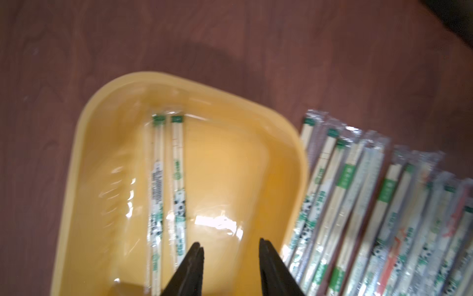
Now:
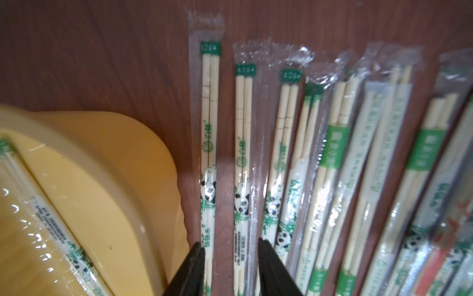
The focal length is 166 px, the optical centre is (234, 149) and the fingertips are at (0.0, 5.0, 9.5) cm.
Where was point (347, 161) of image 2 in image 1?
[351, 186]
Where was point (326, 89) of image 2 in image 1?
[348, 144]
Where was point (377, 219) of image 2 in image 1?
[361, 229]
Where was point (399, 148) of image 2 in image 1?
[375, 186]
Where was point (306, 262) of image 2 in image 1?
[316, 255]
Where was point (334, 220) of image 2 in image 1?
[338, 225]
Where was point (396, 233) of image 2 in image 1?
[370, 241]
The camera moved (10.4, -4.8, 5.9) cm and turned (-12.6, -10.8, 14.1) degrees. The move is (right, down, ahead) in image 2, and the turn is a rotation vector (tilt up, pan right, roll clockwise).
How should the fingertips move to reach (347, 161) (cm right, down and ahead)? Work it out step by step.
Same point in image 1: (351, 186)
Lens distortion: small
Corrected for the turn = (351, 186) rotated by (12.6, 10.8, -14.1) degrees = (407, 114)
Disparity in x = 407 - 347 = 60 px
Pixels from centre = 407 - 234 = 173 px
Depth = (focal length · move right - pixels from centre · move ahead) / disparity = (166 · 10.4 - 173 · 5.9) / 60 = (1726.4 - 1020.7) / 60 = 705.7 / 60 = 11.8 cm
Right of the camera = (x - centre x) · depth / focal length = (347 - 234) · 11.8 / 166 = 8.0 cm
Down from the camera = (y - centre y) · depth / focal length = (161 - 149) · 11.8 / 166 = 0.9 cm
Offset = (right, down, depth) - fingertips = (8.0, 0.9, 11.8) - (0.0, 5.0, 9.5) = (8.0, -4.1, 2.3) cm
Is that point where the fingertips would close? no
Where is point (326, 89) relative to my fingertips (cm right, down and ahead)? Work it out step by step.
Same point in image 1: (348, 144)
Lens distortion: small
Corrected for the turn = (348, 144) rotated by (12.6, 10.8, -14.1) degrees = (399, 63)
Disparity in x = 399 - 326 = 73 px
Pixels from centre = 399 - 234 = 165 px
Depth = (focal length · move right - pixels from centre · move ahead) / disparity = (166 · 10.4 - 165 · 5.9) / 73 = (1726.4 - 973.5) / 73 = 752.9 / 73 = 10.3 cm
Right of the camera ≈ 5.7 cm
Down from the camera ≈ -3.5 cm
Offset = (right, down, depth) - fingertips = (5.7, -3.5, 10.3) - (0.0, 5.0, 9.5) = (5.7, -8.5, 0.8) cm
Is that point where the fingertips would close? no
